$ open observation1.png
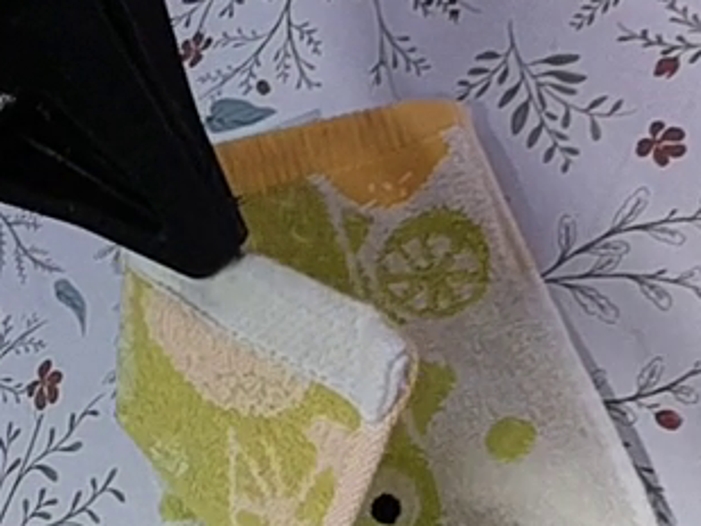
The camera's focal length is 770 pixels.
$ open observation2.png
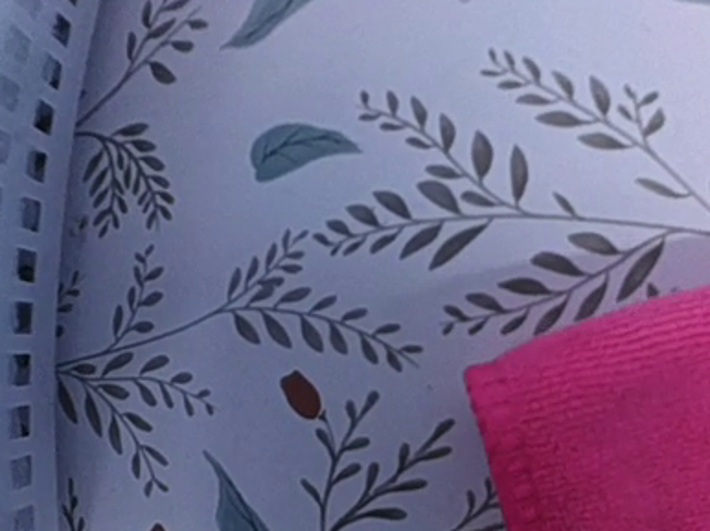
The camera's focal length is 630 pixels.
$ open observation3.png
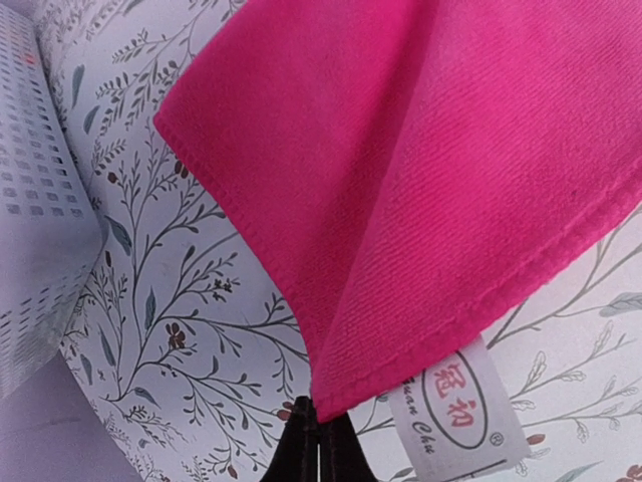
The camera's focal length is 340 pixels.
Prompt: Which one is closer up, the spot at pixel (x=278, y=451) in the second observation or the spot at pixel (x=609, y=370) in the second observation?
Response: the spot at pixel (x=609, y=370) in the second observation

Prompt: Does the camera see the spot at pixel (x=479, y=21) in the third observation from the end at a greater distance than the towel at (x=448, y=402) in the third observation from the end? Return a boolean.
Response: true

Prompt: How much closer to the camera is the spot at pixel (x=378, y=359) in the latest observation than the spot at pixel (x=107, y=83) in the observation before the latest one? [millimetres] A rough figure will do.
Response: 58 millimeters

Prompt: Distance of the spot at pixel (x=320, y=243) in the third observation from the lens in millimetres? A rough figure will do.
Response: 111 millimeters

